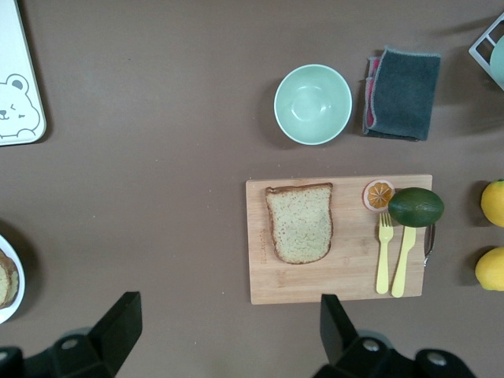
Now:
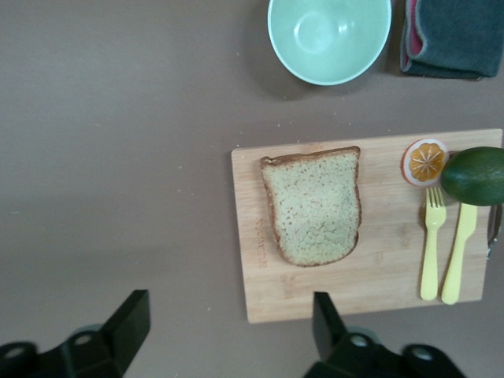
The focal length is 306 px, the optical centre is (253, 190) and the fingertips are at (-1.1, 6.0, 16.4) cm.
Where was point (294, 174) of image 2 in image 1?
[287, 200]
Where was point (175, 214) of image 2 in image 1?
[203, 223]
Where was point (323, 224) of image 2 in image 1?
[306, 234]
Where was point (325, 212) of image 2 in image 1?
[308, 226]
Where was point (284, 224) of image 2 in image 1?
[279, 233]
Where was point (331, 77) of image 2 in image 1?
[314, 139]
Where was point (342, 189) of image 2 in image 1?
[320, 211]
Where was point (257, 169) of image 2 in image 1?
[263, 195]
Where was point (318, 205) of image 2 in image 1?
[303, 222]
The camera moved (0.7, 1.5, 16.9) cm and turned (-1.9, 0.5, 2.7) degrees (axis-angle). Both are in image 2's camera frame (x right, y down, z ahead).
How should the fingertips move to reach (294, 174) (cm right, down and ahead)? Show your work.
Match in image 1: (287, 200)
Lens distortion: small
Without the rotation = (287, 200) rotated by (1.9, -0.5, -2.7) degrees = (284, 188)
Shift in y = 188 - 174 = 14 px
Pixels from centre = 188 - 190 = -2 px
Depth = (focal length × move down - pixels from centre × move ahead) / shift = (306 × 1.5 - (-2) × 16.9) / 14 = (459 - (-33.8)) / 14 = 492.8 / 14 = 35.2 cm
Right of the camera = (x - centre x) × depth / focal length = (294 - 253) × 35.2 / 306 = 4.7 cm
Down from the camera = (y - centre y) × depth / focal length = (174 - 190) × 35.2 / 306 = -1.8 cm
From the fingertips = (right, down, depth) - fingertips = (4.7, -1.8, 35.2) - (-1.1, 6.0, 16.4) = (5.8, -7.8, 18.8) cm
Between the fingers? no
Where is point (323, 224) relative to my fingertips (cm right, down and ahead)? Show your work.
Match in image 1: (306, 234)
Lens distortion: small
Without the rotation = (306, 234) rotated by (1.9, -0.5, -2.7) degrees = (305, 221)
Shift in x = 305 - 323 = -18 px
Pixels from centre = 305 - 253 = 52 px
Depth = (focal length × move right - pixels from centre × move ahead) / shift = (306 × 0.7 - 52 × 16.9) / (-18) = (214.2 - 878.8) / (-18) = -664.6 / (-18) = 36.9 cm
Right of the camera = (x - centre x) × depth / focal length = (323 - 253) × 36.9 / 306 = 8.4 cm
Down from the camera = (y - centre y) × depth / focal length = (224 - 190) × 36.9 / 306 = 4.1 cm
From the fingertips = (right, down, depth) - fingertips = (8.4, 4.1, 36.9) - (-1.1, 6.0, 16.4) = (9.5, -1.9, 20.5) cm
Between the fingers? no
